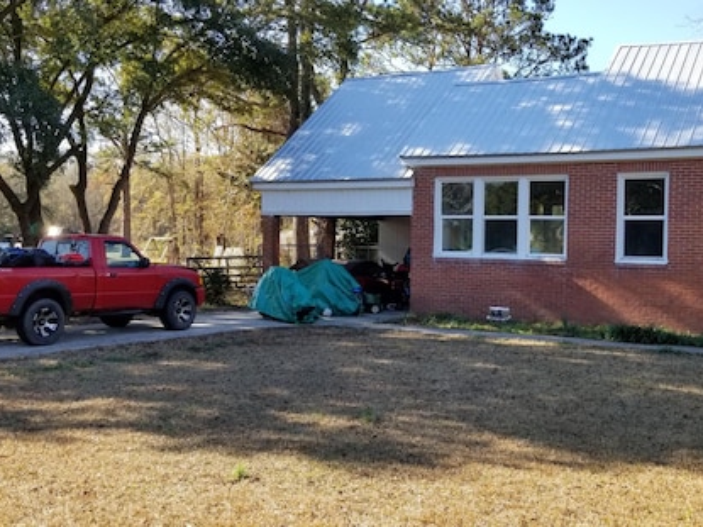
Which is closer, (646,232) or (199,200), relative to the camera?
(646,232)

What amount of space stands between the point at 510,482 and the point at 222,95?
2167 cm

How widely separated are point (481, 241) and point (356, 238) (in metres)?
12.7

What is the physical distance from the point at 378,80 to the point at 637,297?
12.2 m

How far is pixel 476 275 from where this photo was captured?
17781 mm

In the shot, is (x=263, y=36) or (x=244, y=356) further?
(x=263, y=36)

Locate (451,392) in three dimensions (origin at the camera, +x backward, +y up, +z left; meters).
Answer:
(-9.89, -1.47, -1.14)

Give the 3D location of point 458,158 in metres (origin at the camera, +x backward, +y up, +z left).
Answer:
(-17.47, 2.13, -2.16)

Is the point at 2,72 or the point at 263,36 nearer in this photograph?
the point at 2,72

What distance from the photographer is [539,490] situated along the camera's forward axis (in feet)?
19.8

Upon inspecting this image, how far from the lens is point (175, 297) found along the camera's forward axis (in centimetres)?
1660

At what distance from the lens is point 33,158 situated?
20391mm

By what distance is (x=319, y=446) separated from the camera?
24.1 feet

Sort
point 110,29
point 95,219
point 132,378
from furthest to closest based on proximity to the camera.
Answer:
point 95,219, point 110,29, point 132,378

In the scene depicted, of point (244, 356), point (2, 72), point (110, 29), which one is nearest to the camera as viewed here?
point (244, 356)

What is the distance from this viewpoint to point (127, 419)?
8.54 meters

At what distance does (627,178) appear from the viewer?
15927mm

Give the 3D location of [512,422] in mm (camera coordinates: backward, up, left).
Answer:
(-8267, -1529, -1545)

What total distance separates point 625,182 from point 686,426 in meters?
8.73

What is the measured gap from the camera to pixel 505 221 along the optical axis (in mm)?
17564

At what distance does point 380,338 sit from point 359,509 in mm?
9816

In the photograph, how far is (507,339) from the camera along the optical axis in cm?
1497

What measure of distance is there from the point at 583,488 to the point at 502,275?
11519 millimetres
